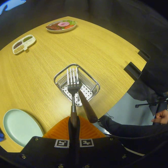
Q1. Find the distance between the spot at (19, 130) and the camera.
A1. About 19.5 cm

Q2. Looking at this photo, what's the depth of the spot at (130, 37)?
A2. About 35.6 cm

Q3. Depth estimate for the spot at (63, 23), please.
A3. About 38.9 cm

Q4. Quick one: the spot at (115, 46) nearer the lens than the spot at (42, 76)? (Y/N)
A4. N

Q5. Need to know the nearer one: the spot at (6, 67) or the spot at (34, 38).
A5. The spot at (6, 67)

